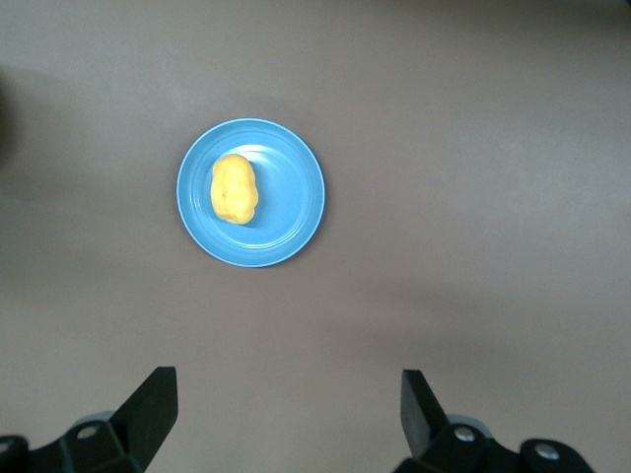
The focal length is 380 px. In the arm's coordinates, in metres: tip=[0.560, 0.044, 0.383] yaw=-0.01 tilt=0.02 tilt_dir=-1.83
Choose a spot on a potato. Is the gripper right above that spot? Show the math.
Potato: at (234, 190)
Spot straight below the gripper: (308, 244)
Gap right in the picture ≈ -0.092 m
Gap up in the picture ≈ 0.078 m
Picture right, in the arm's axes = (cos(yaw), sin(yaw)) = (cos(-0.01), sin(-0.01)) = (1.000, -0.010)
Picture up, in the arm's axes = (-sin(yaw), cos(yaw)) = (0.010, 1.000)
Move = gap right · picture right + gap up · picture up = -0.092 · (1.000, -0.010) + 0.078 · (0.010, 1.000) = (-0.091, 0.079) m
Target = tip + move = (0.560, 0.044) + (-0.091, 0.079) = (0.469, 0.123) m
Distance to move = √((-0.091)² + 0.079²) = 0.121 m
Lined up (within 0.02 m)? 0.121 ≥ 0.02, so no
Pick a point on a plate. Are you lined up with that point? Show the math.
Plate: at (296, 211)
Spot straight below the gripper: (308, 244)
Gap right in the picture ≈ -0.016 m
Gap up in the picture ≈ 0.049 m
Picture right, in the arm's axes = (cos(yaw), sin(yaw)) = (cos(-0.01), sin(-0.01)) = (1.000, -0.010)
Picture up, in the arm's axes = (-sin(yaw), cos(yaw)) = (0.010, 1.000)
Move = gap right · picture right + gap up · picture up = -0.016 · (1.000, -0.010) + 0.049 · (0.010, 1.000) = (-0.016, 0.049) m
Target = tip + move = (0.560, 0.044) + (-0.016, 0.049) = (0.544, 0.093) m
Distance to move = √((-0.016)² + 0.049²) = 0.052 m
Lined up (within 0.02 m)? 0.052 ≥ 0.02, so no
